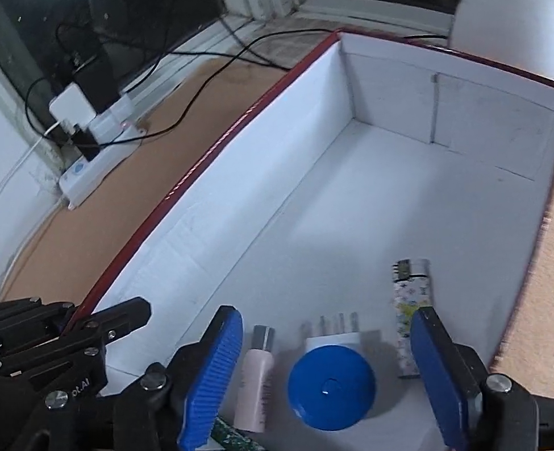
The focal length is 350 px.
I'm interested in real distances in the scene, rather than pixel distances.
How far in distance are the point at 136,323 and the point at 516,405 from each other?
0.20 metres

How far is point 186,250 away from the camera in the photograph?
0.23 metres

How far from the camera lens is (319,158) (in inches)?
12.39

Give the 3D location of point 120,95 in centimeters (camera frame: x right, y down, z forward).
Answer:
(-20.6, -16.3, 40.0)

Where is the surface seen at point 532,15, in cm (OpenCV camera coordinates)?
(20.7, -18.0, 19.6)

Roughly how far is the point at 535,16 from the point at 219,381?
0.33 meters

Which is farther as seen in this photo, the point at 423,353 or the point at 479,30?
the point at 479,30

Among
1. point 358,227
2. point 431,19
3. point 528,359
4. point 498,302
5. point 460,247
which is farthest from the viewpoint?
point 431,19

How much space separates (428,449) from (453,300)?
103mm

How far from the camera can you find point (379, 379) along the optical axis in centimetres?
20.2

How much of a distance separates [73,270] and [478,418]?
1.267 ft

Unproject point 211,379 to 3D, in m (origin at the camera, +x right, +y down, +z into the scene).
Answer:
(-0.019, 0.041, 0.087)

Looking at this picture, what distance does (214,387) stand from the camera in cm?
8.8

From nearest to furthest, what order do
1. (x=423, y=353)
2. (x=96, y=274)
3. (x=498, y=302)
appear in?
1. (x=423, y=353)
2. (x=498, y=302)
3. (x=96, y=274)

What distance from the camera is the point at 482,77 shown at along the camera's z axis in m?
0.20

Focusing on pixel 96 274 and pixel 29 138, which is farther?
pixel 29 138

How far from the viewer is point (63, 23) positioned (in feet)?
0.98

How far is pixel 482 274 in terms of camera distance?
216 mm

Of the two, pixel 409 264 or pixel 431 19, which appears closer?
pixel 409 264

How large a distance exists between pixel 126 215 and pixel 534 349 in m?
0.39

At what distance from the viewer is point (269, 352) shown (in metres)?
0.23

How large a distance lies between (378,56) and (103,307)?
0.27m

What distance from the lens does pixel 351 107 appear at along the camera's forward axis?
0.32 meters
